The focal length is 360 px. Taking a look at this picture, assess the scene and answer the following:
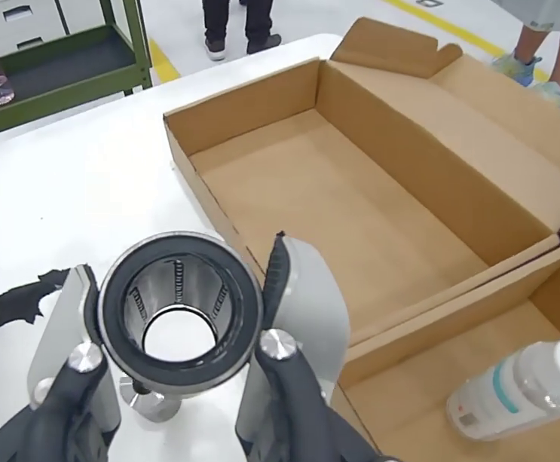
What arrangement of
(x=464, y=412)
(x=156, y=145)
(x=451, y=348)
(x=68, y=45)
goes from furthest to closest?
(x=68, y=45) > (x=156, y=145) > (x=451, y=348) > (x=464, y=412)

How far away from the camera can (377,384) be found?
11.38 inches

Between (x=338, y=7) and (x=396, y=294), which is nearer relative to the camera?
(x=396, y=294)

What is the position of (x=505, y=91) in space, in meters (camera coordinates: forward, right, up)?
(0.537, 0.289, 0.180)

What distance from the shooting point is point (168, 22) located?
7.020 feet

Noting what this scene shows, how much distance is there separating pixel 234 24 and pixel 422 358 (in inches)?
85.35

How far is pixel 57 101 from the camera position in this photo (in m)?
0.837

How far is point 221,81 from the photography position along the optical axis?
0.571m

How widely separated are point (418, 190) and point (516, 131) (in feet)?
0.638

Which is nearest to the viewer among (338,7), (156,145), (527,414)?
(527,414)

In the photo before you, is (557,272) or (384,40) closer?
(557,272)

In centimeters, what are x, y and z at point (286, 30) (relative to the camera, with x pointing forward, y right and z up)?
(199.4, 2.6, 104.3)

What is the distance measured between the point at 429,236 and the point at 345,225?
0.258ft

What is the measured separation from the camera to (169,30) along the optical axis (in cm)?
206.8

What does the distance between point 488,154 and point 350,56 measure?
8.09 inches

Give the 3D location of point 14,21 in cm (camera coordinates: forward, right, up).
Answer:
(142.2, -115.4, 94.7)

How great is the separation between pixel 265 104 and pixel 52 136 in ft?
1.046

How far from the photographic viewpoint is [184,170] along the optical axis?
1.361ft

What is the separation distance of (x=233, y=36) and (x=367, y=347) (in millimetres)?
2074

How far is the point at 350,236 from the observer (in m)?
0.381

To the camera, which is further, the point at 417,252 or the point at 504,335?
the point at 417,252

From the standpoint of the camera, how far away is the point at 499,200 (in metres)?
0.336

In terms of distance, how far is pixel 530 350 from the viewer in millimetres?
213
